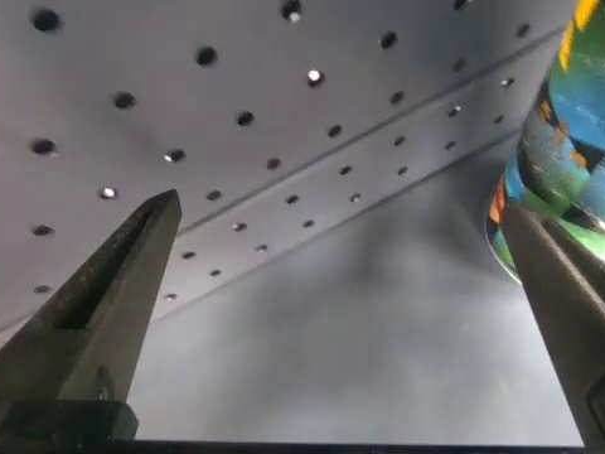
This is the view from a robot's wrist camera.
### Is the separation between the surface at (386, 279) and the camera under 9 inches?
yep

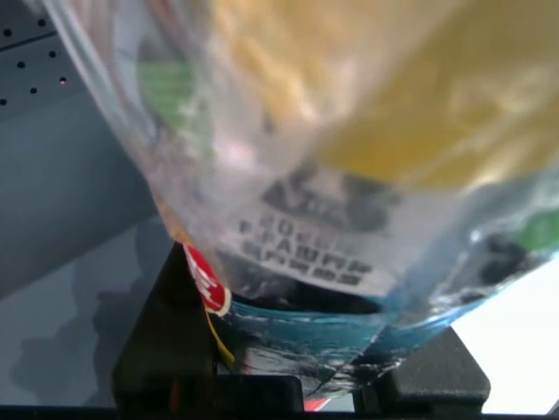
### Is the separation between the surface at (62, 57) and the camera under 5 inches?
nope

